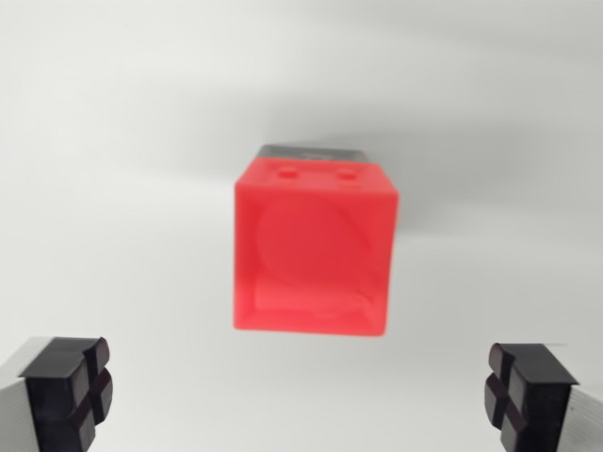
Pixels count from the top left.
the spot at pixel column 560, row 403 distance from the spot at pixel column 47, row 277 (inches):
10.8
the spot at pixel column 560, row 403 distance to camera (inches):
3.7
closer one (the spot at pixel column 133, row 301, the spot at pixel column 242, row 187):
spot at pixel column 242, row 187
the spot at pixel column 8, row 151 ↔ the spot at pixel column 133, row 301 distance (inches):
4.2
